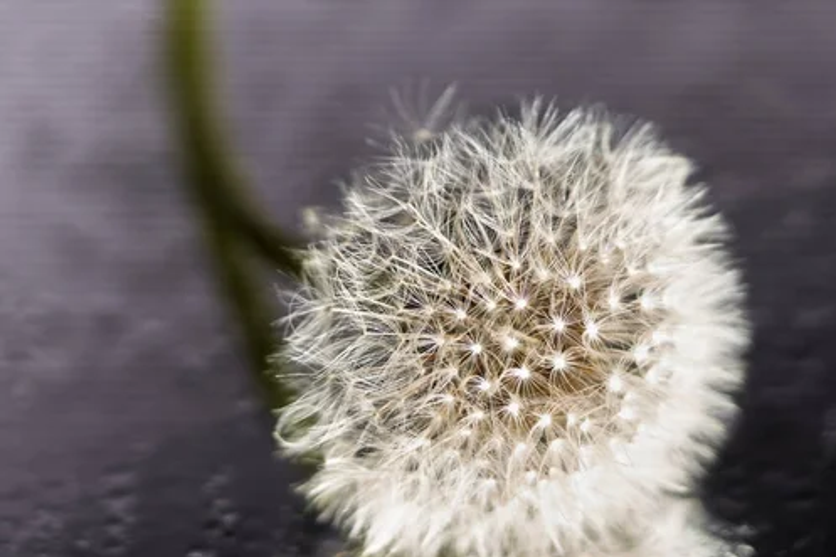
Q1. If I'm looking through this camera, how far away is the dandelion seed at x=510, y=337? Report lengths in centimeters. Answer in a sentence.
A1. Seen from the camera, the dandelion seed at x=510, y=337 lies at a depth of 15.1 cm.

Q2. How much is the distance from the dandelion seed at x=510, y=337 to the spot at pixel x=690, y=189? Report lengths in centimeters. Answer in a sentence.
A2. The distance separating the dandelion seed at x=510, y=337 and the spot at pixel x=690, y=189 is roughly 2.5 cm.

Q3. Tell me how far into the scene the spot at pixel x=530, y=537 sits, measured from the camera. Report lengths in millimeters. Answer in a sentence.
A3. The spot at pixel x=530, y=537 is at a depth of 156 mm.

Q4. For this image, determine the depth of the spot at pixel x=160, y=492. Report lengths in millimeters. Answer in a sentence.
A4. From where the picture was taken, the spot at pixel x=160, y=492 is about 171 mm away.

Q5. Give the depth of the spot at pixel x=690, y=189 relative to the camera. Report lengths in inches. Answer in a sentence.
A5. From where the picture was taken, the spot at pixel x=690, y=189 is about 6.5 in away.

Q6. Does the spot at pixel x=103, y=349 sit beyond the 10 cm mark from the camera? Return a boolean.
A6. true

